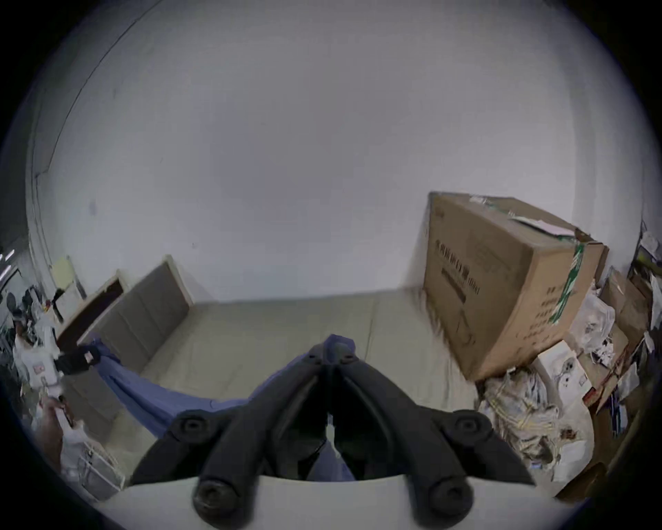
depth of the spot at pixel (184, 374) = 640 mm
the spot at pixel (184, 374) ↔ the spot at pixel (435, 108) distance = 1640 mm
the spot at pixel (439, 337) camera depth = 694 mm
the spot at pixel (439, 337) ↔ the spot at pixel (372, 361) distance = 302 mm
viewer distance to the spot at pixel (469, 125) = 601 mm
